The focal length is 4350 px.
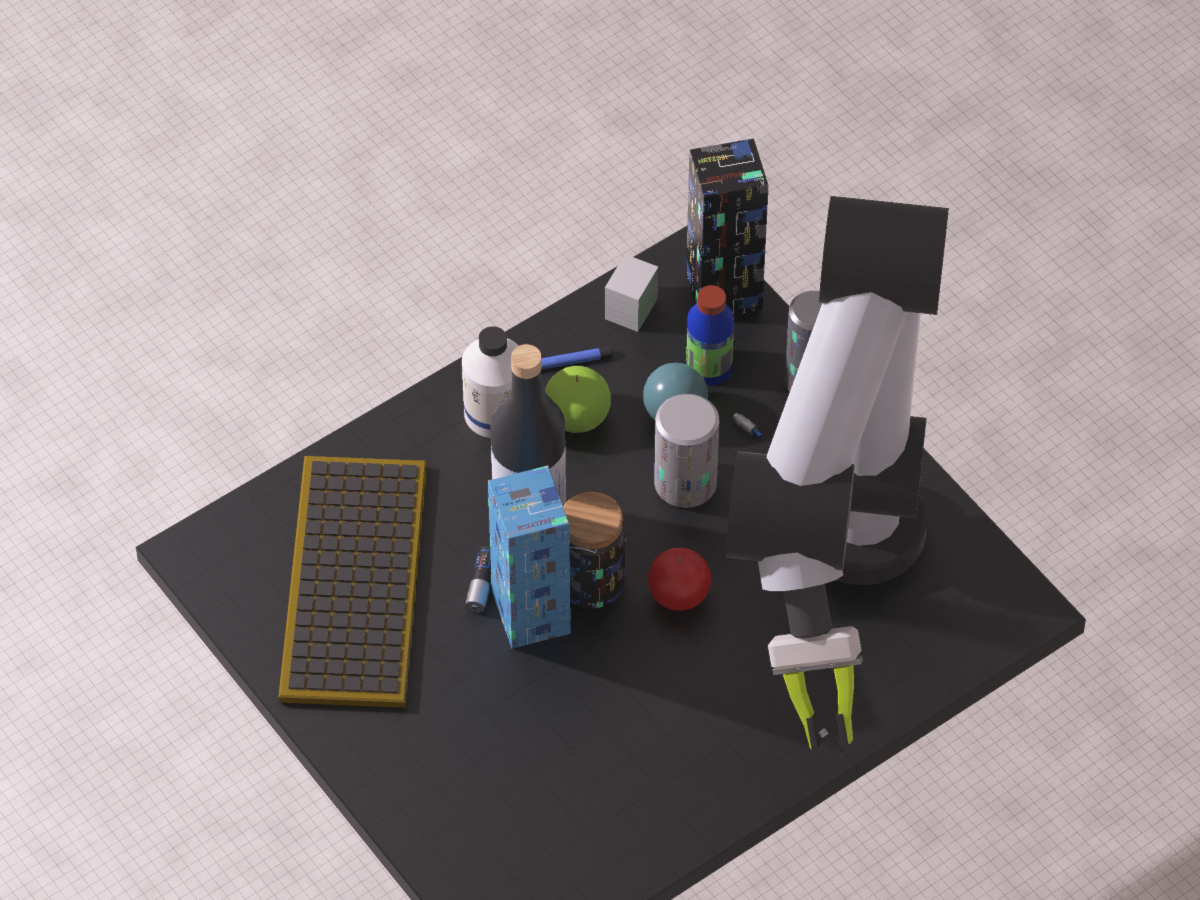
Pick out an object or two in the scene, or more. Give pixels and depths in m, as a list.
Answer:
- bottle [486,377]: 4.561 m
- jar [595,549]: 4.428 m

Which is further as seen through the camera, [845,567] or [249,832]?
[249,832]

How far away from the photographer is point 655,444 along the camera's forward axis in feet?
14.891

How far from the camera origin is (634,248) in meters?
5.842

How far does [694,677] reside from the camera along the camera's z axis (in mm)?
4468

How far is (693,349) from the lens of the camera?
15.223 ft

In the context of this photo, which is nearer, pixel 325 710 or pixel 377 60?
pixel 325 710

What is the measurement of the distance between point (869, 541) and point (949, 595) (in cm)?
10.2

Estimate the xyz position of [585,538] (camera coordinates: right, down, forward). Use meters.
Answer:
(-0.015, 0.090, 4.417)

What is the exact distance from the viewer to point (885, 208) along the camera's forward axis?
4.148 meters

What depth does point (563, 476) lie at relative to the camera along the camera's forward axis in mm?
4479

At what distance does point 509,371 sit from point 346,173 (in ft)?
4.613

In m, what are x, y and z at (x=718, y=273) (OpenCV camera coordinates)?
(0.127, -0.189, 4.666)

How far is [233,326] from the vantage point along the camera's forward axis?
18.922ft

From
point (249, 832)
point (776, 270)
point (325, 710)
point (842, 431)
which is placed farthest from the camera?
point (776, 270)

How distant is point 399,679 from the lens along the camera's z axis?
445.0 cm

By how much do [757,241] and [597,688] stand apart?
527mm

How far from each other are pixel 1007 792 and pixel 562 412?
45.91 inches
